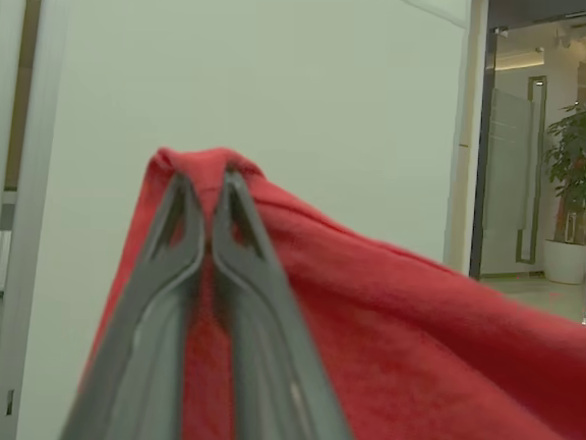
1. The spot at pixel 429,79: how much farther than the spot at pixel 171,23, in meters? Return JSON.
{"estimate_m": 0.477}
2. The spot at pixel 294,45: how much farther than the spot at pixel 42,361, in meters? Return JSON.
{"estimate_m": 0.250}
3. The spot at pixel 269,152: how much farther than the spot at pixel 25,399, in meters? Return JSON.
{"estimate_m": 0.244}
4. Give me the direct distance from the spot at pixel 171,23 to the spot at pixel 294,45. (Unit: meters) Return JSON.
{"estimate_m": 0.262}
